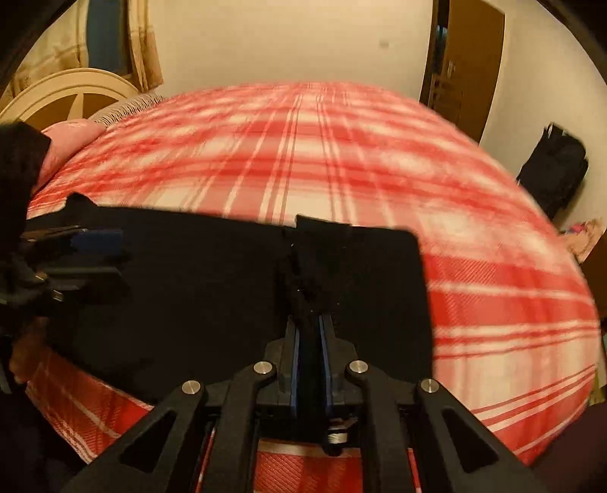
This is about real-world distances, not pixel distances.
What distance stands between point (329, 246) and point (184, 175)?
244 millimetres

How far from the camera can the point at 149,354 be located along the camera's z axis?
0.126m

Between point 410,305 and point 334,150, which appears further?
point 334,150

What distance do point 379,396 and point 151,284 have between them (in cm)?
17.9

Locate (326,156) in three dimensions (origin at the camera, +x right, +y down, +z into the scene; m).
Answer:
(0.030, -0.154, 0.320)

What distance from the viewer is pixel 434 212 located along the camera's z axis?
0.237 meters

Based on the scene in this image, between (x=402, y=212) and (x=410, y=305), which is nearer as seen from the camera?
(x=410, y=305)

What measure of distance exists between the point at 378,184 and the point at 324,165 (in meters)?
0.079

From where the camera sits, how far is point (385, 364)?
130 mm

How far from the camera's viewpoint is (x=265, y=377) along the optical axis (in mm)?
72

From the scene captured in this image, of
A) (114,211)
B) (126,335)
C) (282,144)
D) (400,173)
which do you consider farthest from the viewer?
(282,144)

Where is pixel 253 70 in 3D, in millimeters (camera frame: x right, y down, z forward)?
(-478, -1741, 1568)

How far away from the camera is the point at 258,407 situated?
2.49 inches

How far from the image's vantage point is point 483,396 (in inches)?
4.38

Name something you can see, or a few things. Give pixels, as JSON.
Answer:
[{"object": "cream headboard", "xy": [64, 95]}]

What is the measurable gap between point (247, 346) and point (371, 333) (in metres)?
0.080

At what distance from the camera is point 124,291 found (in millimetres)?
154

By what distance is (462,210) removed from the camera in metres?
0.244
